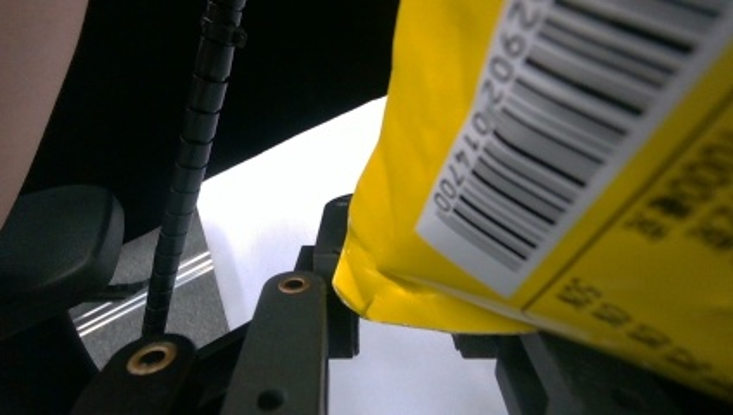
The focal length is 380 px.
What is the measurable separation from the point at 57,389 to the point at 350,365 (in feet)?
0.615

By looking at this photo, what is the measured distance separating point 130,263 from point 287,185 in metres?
1.183

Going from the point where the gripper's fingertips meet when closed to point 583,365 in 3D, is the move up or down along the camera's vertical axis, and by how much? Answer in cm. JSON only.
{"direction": "down", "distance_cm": 1.7}

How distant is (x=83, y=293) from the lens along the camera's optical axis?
0.594 feet

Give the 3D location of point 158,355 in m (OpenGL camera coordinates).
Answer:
(-0.035, -0.025, -0.064)

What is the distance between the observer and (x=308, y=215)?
0.906 feet

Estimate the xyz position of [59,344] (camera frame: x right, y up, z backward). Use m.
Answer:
(-0.181, -0.081, -0.220)

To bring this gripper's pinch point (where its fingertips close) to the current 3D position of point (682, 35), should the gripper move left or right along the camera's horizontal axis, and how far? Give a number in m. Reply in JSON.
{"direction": "right", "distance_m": 0.020}

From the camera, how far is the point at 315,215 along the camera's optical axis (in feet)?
0.901

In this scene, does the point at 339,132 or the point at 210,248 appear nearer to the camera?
the point at 210,248

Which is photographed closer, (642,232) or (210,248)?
(642,232)

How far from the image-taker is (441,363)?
0.612ft

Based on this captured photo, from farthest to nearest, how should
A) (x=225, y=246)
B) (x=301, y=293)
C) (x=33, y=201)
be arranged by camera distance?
(x=225, y=246) > (x=33, y=201) > (x=301, y=293)

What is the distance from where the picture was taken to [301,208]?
11.15 inches

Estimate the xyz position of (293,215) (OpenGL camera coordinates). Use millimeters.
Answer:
(-54, -6, -280)

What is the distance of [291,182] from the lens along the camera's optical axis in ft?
1.000

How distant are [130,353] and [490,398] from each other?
0.159 metres

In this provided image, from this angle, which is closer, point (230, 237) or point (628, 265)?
point (628, 265)

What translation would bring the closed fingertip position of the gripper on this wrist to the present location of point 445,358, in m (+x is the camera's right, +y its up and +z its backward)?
(0.031, -0.069, -0.075)

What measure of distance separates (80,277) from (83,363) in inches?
4.18

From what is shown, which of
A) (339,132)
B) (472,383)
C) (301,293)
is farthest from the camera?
(339,132)

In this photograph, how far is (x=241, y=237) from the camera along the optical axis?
0.909ft

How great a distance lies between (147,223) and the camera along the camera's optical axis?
3.531ft

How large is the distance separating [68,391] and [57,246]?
0.117 m

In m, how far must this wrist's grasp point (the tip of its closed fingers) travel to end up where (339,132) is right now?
0.235

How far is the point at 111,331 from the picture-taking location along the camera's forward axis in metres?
1.091

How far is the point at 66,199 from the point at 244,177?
12.9 centimetres
